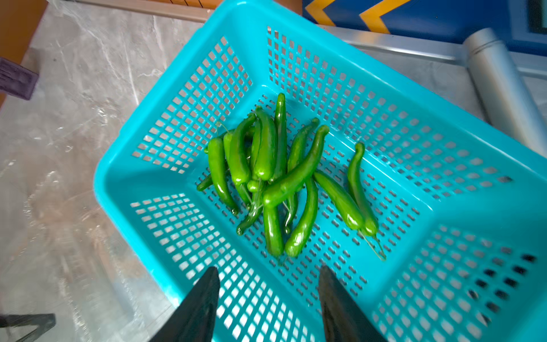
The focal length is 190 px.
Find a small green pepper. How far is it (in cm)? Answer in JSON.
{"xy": [300, 234], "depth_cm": 22.4}
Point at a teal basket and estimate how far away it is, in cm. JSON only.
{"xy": [454, 184], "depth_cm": 18.5}
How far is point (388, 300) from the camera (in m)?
0.208
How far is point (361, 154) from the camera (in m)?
0.231
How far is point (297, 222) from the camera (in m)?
0.253
